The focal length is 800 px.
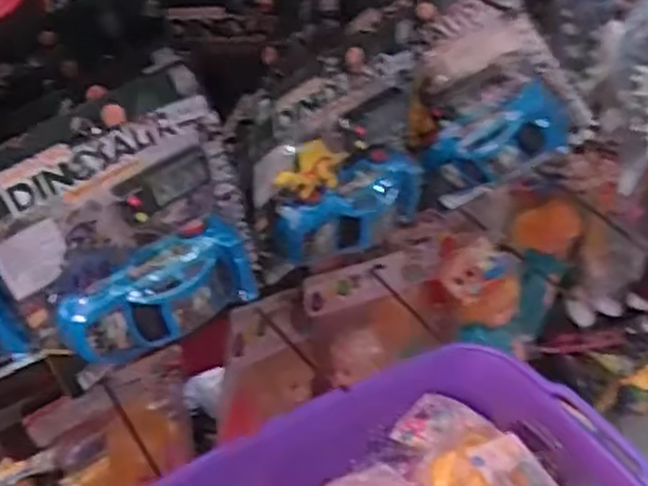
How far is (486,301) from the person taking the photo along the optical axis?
41.13 inches

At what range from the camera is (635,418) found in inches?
63.18

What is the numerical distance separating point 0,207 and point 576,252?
0.972 metres

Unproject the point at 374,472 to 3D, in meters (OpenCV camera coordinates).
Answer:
(0.045, 0.207, 0.725)

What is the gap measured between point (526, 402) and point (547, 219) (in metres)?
0.567

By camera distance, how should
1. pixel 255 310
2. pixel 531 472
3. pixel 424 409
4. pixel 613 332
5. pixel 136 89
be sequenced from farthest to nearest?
pixel 613 332 > pixel 255 310 > pixel 424 409 > pixel 531 472 > pixel 136 89

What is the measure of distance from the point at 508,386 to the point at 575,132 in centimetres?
26.8

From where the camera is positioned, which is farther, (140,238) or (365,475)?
(365,475)

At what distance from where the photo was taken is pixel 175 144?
2.025 ft

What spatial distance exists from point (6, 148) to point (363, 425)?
391 millimetres

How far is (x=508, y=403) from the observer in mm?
722

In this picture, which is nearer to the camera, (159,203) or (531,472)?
(159,203)

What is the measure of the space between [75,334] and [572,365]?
1.227 meters

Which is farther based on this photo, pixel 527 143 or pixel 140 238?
pixel 527 143

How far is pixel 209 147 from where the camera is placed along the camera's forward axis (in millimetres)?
632

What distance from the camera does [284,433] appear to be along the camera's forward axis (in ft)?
2.315

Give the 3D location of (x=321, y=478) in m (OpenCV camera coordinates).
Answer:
(-0.002, 0.214, 0.730)

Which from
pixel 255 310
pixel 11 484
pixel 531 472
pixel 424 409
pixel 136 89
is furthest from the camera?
pixel 11 484

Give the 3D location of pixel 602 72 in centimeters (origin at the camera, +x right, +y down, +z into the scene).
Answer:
(29.2, -17.9, 84.8)

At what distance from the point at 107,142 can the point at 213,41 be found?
23.8 centimetres

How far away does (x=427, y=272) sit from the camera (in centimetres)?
104.7

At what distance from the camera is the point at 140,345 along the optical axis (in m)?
0.632

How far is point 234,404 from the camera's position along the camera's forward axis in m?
1.011
